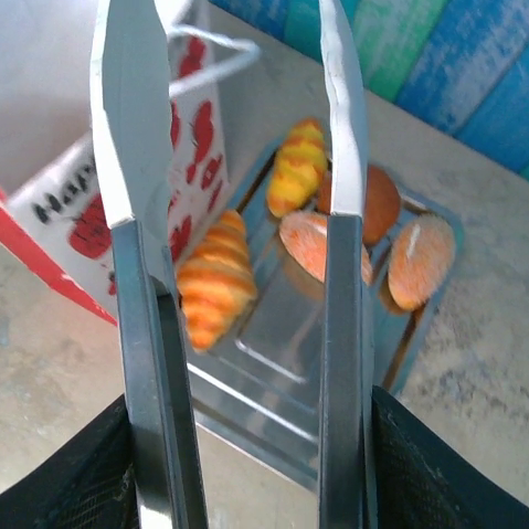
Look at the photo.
As pictured, are the gripper fingers to the right or the left of the golden-brown croissant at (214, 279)? Format: JSON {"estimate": "right"}
If the robot picked up the tray at (255, 382), which horizontal direction would it need to carry it to reach the round bun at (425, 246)? Format: JSON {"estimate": "right"}
The round bun won't move. To reach it, does the tray at (255, 382) go up or down in the image? Format: JSON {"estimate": "up"}
